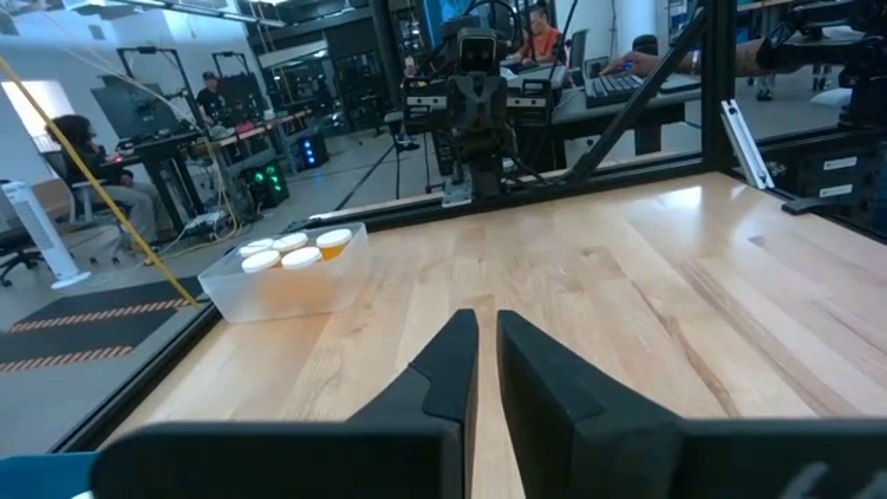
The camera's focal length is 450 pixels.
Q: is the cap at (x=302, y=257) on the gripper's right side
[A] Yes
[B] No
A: B
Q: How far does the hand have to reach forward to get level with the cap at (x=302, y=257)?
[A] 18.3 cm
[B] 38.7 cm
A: B
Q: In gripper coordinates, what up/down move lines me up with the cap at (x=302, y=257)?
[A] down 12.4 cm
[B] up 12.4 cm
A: A
